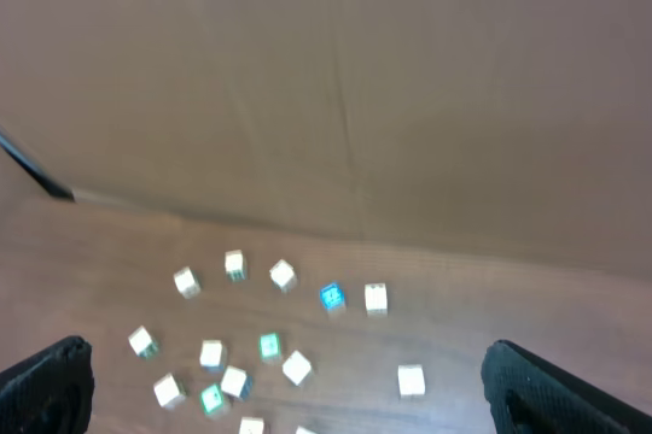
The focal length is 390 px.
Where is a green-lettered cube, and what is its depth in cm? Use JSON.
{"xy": [269, 344], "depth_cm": 56.6}
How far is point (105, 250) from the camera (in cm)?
80.7
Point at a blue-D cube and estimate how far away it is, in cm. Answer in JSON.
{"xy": [331, 294], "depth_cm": 59.0}
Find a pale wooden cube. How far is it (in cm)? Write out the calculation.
Pixel: (283, 273)
Edge pixels: (274, 266), (294, 286)
Apparent size = √((294 − 274)² + (286 − 266)²) = 28 px
Physical size ≈ 4.7 cm
Distance = focal length × physical size ÷ apparent size = 390 × 4.7 ÷ 28 = 65.5 cm
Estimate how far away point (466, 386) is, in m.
0.50
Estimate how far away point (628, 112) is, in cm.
35.2
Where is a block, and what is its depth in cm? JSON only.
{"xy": [296, 368], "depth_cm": 53.7}
